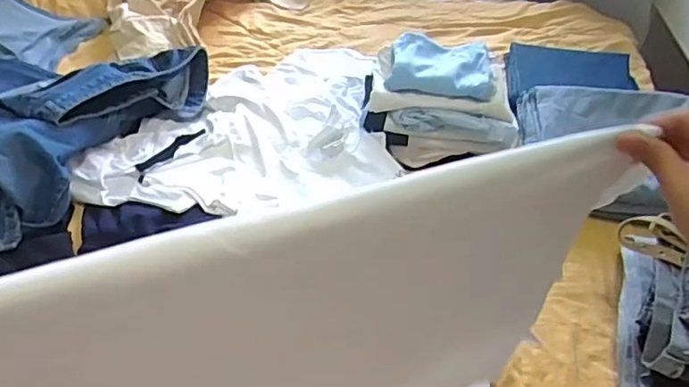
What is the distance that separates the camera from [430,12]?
1.46m

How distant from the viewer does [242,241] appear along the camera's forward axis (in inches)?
12.47

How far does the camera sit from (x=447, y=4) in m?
1.49

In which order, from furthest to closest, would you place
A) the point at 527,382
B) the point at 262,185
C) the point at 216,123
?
the point at 216,123 → the point at 262,185 → the point at 527,382

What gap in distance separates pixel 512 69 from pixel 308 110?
1.537 ft

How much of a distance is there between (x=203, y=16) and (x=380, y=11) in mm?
441

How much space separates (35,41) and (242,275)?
1.11 m

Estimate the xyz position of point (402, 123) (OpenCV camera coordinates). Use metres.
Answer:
(0.101, -0.122, 0.980)

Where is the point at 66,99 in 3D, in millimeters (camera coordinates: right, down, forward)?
(-456, -154, 926)

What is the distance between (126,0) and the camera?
1307 millimetres

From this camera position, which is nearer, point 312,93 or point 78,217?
point 78,217

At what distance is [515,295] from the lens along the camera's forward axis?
47.5 centimetres

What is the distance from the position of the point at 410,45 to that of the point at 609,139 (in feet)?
2.29

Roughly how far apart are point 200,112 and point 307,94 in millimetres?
210

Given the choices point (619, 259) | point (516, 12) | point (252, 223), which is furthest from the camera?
point (516, 12)

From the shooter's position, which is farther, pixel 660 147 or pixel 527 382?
pixel 527 382

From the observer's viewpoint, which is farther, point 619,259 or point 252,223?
point 619,259

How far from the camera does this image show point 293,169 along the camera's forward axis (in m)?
0.95

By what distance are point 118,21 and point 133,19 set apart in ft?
0.10

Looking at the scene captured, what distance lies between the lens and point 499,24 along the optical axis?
54.70 inches

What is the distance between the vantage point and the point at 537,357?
2.470 ft

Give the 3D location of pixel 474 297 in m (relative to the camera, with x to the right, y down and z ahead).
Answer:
(0.103, 0.083, 0.450)

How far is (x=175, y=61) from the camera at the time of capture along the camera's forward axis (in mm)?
1104
